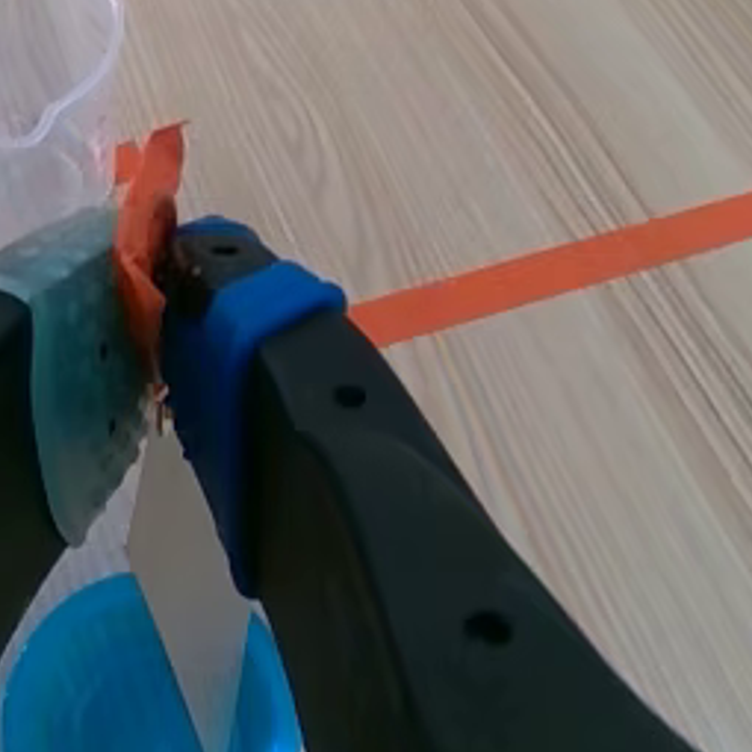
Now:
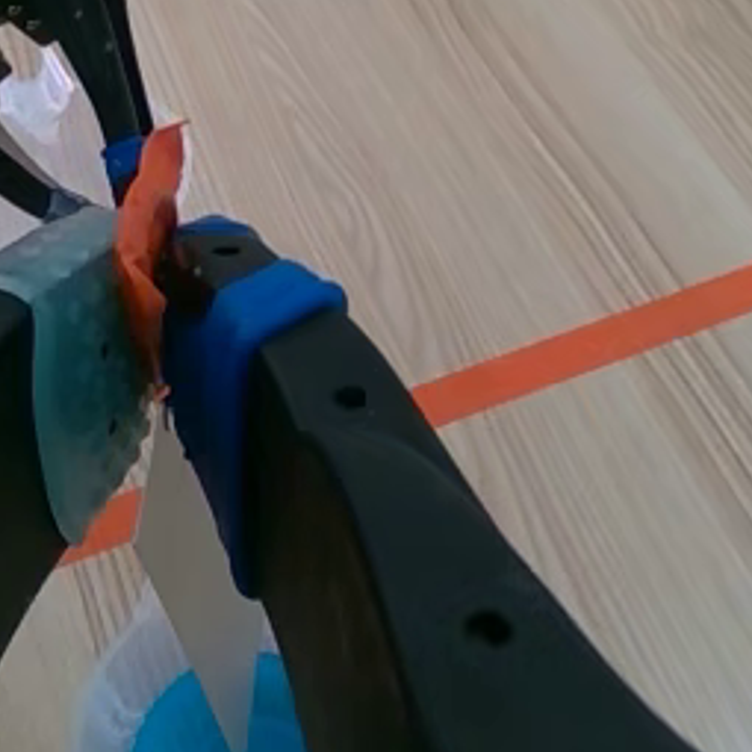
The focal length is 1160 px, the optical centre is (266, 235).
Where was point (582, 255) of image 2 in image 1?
[544, 178]
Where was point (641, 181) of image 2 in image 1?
[609, 107]
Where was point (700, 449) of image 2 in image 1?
[665, 385]
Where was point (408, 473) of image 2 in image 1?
on the gripper
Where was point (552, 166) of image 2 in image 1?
[516, 87]
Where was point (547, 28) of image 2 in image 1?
out of view
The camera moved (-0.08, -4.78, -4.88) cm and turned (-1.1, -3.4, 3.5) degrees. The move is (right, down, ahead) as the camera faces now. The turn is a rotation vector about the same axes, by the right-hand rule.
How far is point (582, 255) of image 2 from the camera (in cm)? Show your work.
Same point in image 1: (544, 178)
Lens distortion: small
With the camera's turn undone = (544, 178) rotated by (1.1, 3.4, -3.5) degrees = (614, 135)
Parallax in y = 135 - 255 = -120 px
Pixels from centre = 135 - 235 = -100 px
Depth = (focal length * move down - pixels from centre * move ahead) / parallax = (1160 * (-4.78) - (-100) * (-4.88)) / (-120) = (-5544.8 - 488) / (-120) = -6032.8 / (-120) = 50.3 cm
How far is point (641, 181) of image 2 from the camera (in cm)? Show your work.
Same point in image 1: (609, 107)
Lens distortion: small
With the camera's turn undone = (609, 107) rotated by (1.1, 3.4, -3.5) degrees = (677, 58)
Parallax in y = 58 - 181 = -123 px
Pixels from centre = 58 - 235 = -177 px
Depth = (focal length * move down - pixels from centre * move ahead) / parallax = (1160 * (-4.78) - (-177) * (-4.88)) / (-123) = (-5544.8 - 863.76) / (-123) = -6408.56 / (-123) = 52.1 cm
